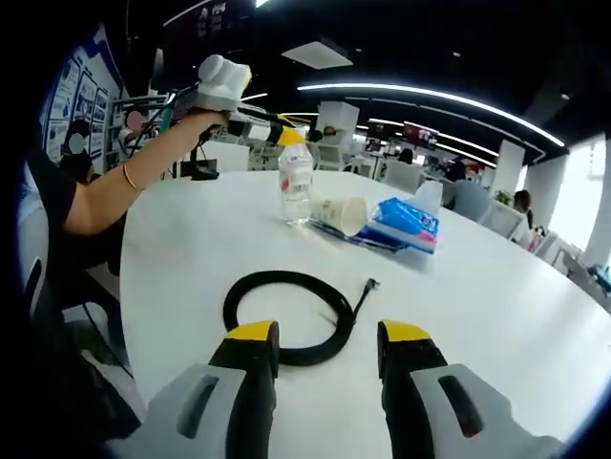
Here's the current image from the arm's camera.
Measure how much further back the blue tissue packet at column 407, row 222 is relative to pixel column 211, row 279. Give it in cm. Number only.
10.9

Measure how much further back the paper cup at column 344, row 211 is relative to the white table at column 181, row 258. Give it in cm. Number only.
12.2

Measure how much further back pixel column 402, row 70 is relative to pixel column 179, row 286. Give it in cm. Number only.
249.9

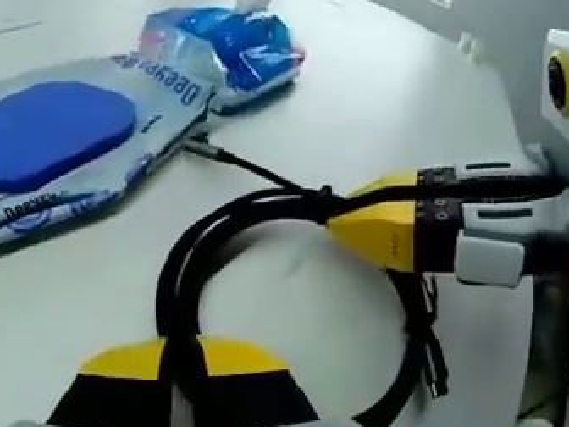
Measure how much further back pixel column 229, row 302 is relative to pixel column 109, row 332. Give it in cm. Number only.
3.1

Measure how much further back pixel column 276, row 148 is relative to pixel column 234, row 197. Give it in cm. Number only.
5.0

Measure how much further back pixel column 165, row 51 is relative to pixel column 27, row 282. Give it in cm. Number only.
13.2

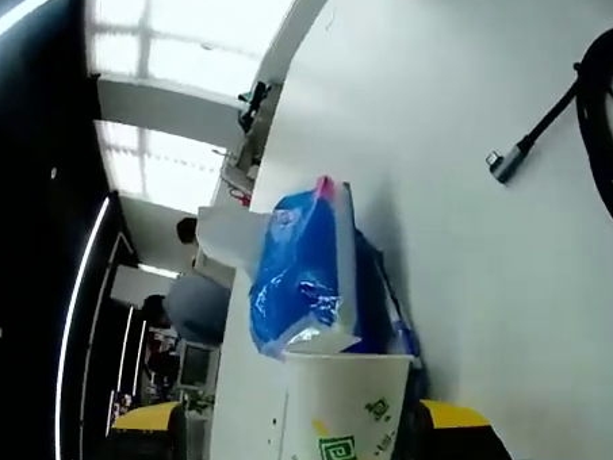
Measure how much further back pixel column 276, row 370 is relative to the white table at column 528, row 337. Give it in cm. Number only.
26.7

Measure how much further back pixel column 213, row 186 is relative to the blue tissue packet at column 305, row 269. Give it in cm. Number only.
370.6

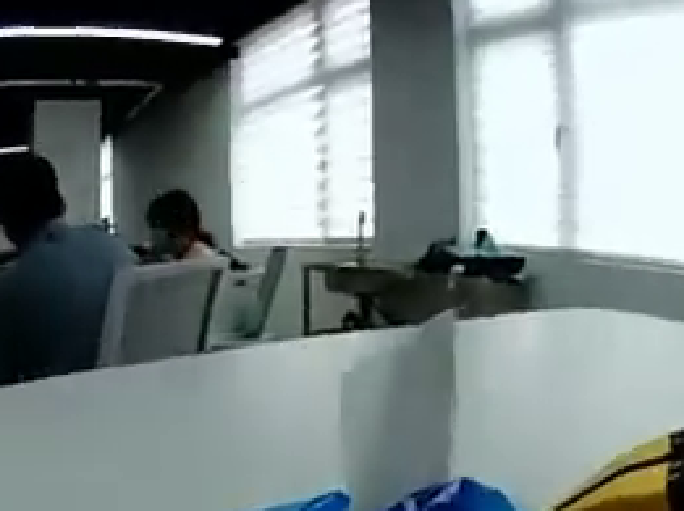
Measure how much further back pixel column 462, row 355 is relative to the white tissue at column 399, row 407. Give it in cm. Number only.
73.6

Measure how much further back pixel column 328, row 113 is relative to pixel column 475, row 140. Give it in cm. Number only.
103.7

